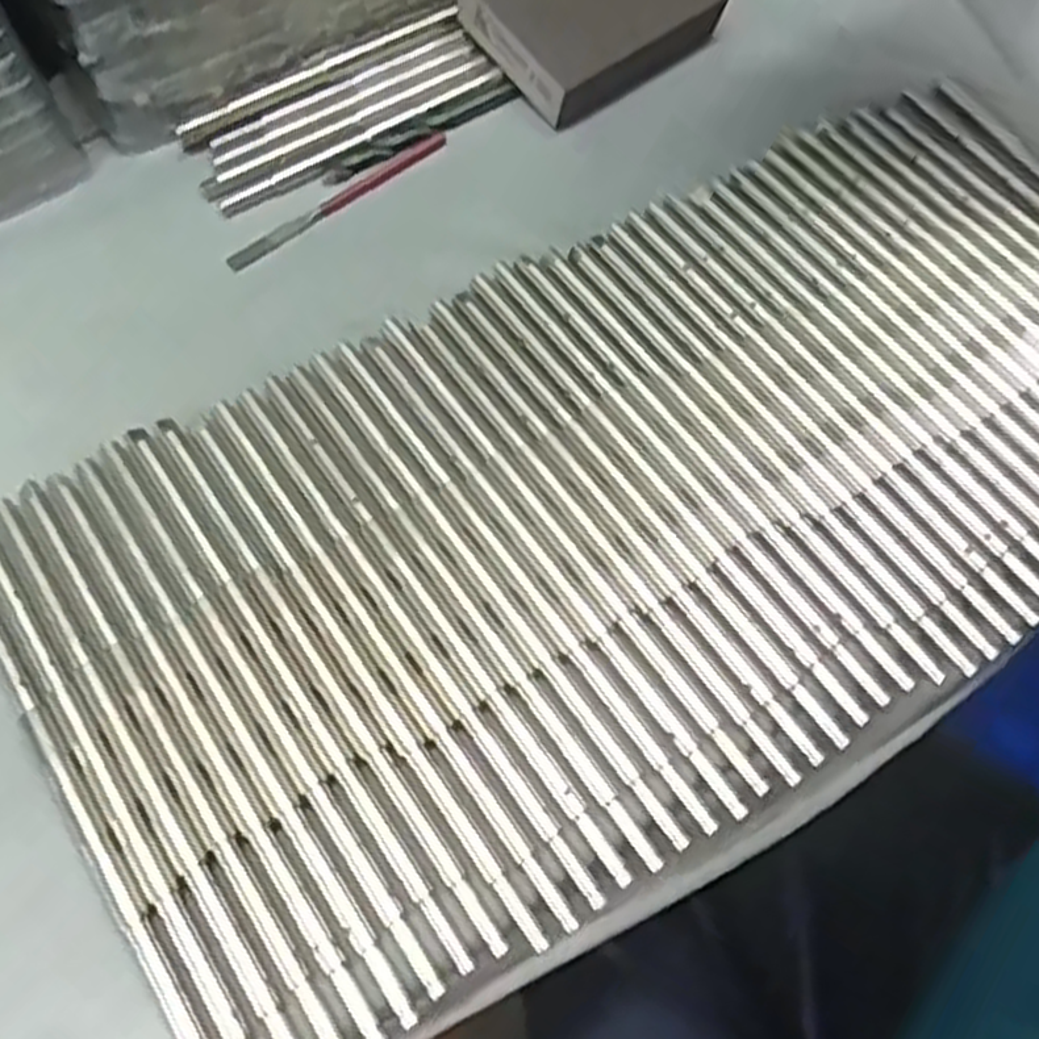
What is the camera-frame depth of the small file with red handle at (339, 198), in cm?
42.4
